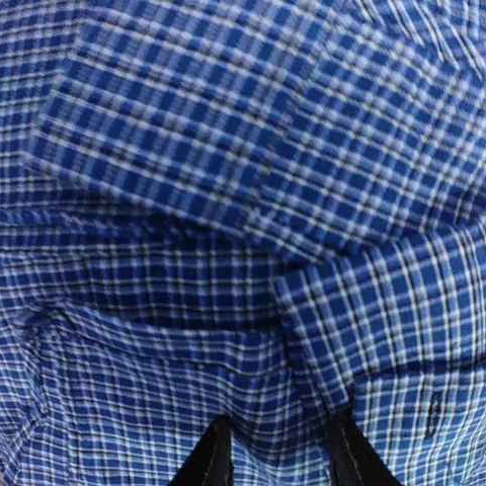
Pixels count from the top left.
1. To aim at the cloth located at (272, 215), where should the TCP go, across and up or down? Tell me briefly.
About 0.1 inches to the left and 2.4 inches up.
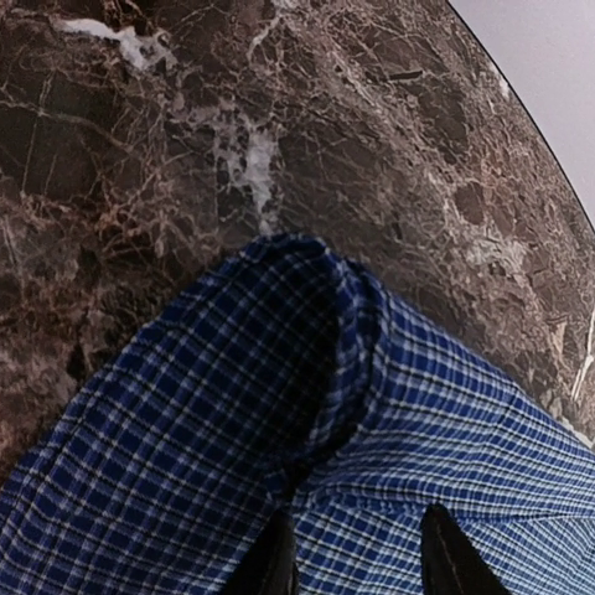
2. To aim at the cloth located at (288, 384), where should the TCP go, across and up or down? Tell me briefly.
About 0.7 inches to the left and 1.1 inches up.
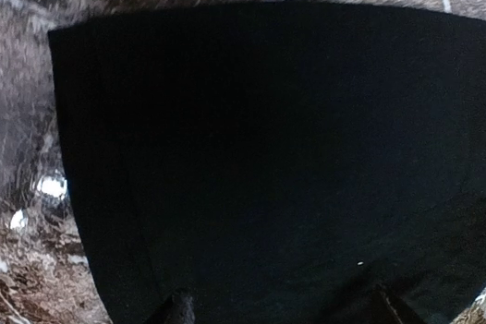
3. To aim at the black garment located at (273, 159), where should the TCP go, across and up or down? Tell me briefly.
About 0.1 inches to the left and 0.6 inches up.
